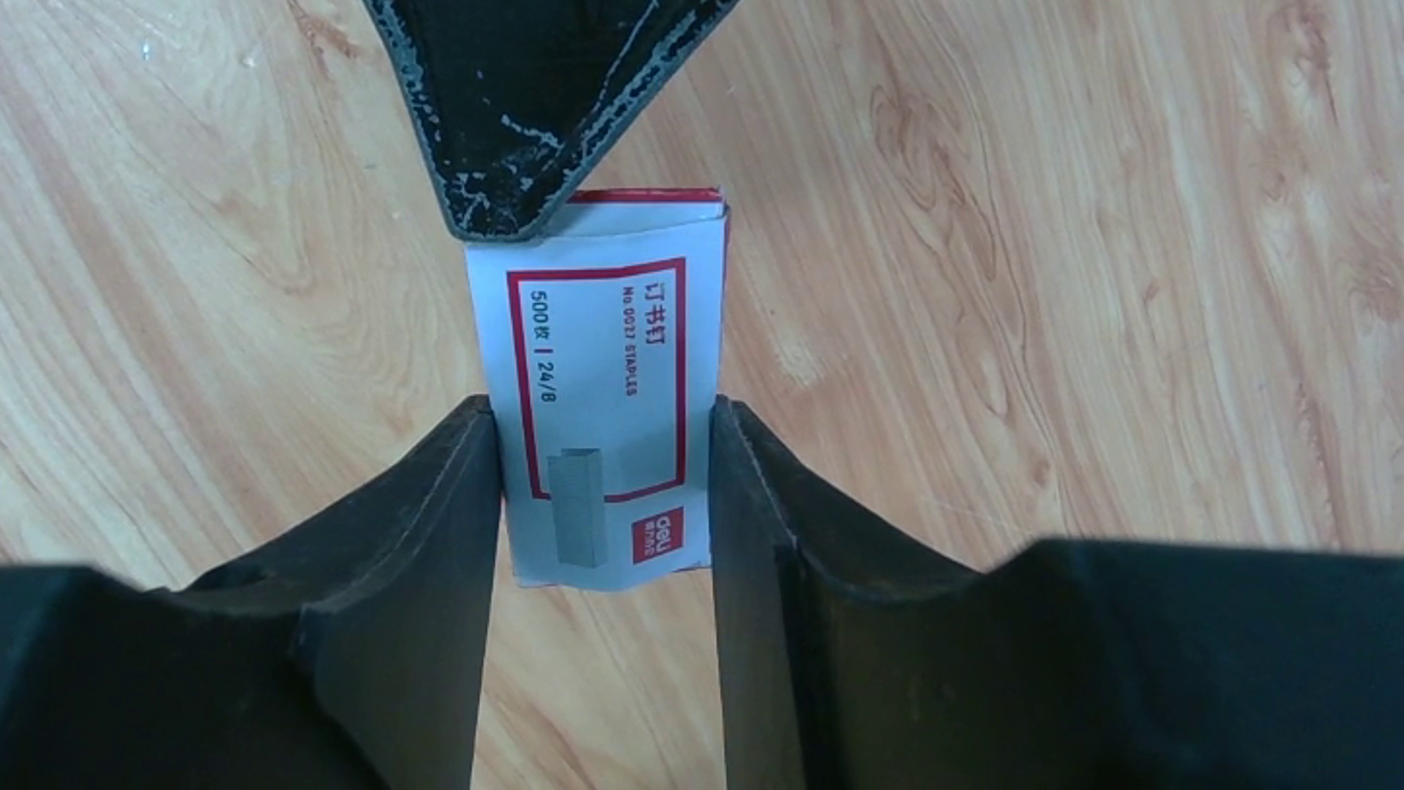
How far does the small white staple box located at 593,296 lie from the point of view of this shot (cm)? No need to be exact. The camera is 12 centimetres from the small white staple box located at 593,296.
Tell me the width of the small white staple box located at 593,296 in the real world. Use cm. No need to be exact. The small white staple box located at 593,296: about 4 centimetres.
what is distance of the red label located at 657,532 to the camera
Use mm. Approximately 146 millimetres.
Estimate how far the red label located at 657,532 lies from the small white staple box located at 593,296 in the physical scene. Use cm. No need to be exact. Straight line: 5 centimetres.
